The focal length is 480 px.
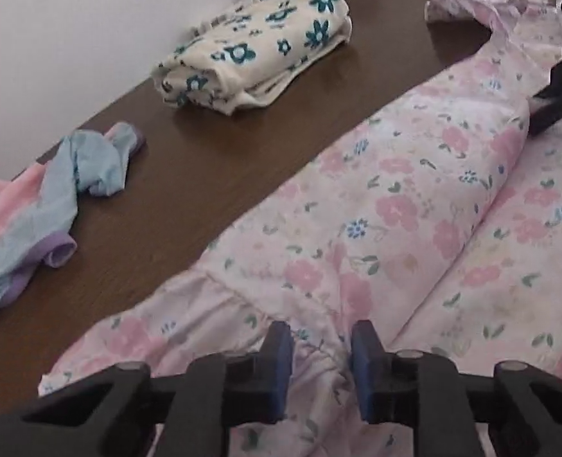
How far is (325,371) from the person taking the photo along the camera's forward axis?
0.487 feet

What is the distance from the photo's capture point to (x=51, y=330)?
10.62 inches

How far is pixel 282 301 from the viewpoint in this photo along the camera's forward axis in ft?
0.583

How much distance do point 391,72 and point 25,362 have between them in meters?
0.344

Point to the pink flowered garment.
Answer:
(385, 219)

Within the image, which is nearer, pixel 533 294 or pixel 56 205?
pixel 533 294

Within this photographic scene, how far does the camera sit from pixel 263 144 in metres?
0.347

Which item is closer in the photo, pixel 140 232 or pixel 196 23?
pixel 140 232

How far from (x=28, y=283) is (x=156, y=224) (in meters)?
0.113

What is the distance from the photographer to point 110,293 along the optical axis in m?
0.276

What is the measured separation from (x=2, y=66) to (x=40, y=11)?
0.265 feet

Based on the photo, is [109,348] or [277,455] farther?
[109,348]

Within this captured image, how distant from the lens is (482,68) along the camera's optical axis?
28.8cm

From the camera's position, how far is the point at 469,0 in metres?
0.369

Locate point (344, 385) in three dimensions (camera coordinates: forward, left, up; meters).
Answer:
(0.145, -0.020, -0.050)

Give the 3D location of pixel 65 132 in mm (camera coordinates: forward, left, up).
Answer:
(559, 277, 120)

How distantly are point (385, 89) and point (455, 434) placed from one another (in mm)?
317

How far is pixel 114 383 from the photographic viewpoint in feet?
0.285
